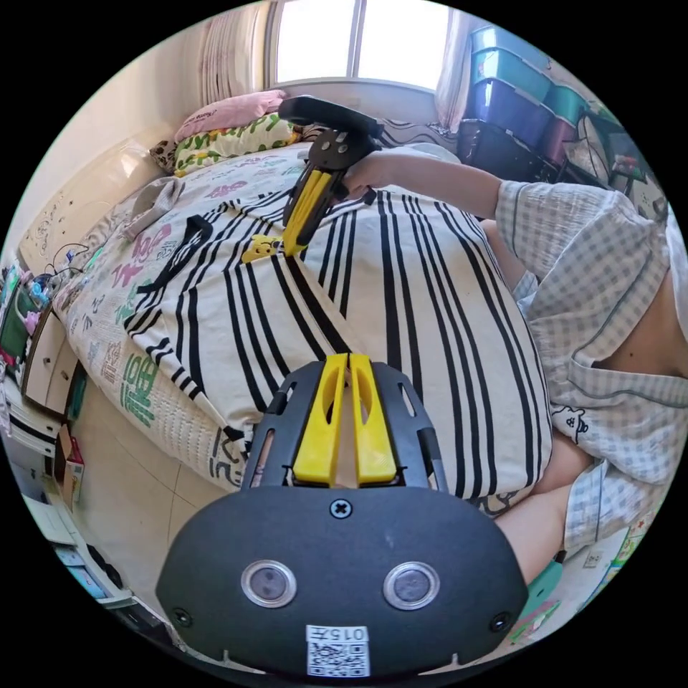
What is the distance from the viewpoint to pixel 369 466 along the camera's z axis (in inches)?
2.47

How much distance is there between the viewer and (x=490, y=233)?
388mm

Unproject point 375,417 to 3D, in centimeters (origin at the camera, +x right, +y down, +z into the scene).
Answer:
(1.2, 2.8, 8.1)

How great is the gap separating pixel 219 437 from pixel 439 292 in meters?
0.321

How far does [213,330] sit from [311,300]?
0.131m

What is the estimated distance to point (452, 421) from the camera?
0.172 meters

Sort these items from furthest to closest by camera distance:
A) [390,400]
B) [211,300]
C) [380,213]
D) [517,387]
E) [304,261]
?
1. [380,213]
2. [304,261]
3. [211,300]
4. [517,387]
5. [390,400]

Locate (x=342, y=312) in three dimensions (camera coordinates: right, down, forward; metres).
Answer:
(-0.005, -0.046, 0.241)

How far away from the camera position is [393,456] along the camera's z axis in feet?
0.218

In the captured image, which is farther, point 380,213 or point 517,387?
point 380,213

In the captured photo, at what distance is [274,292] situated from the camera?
0.831 feet

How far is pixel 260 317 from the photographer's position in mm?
234

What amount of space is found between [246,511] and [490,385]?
0.776ft

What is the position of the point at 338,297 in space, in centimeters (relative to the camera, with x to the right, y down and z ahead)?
(-1.1, -6.9, 25.5)

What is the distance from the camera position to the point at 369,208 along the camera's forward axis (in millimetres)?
376

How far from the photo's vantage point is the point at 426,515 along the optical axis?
1.66 inches

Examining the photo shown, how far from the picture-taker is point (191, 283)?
25.8 cm

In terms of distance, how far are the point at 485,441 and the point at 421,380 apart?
9.2 centimetres

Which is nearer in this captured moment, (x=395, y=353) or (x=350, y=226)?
(x=395, y=353)

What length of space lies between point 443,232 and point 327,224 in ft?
0.753

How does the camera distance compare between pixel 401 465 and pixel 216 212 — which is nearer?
pixel 401 465

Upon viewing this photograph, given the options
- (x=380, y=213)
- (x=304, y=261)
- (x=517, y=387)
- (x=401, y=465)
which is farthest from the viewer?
(x=380, y=213)

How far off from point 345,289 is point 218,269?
0.697ft
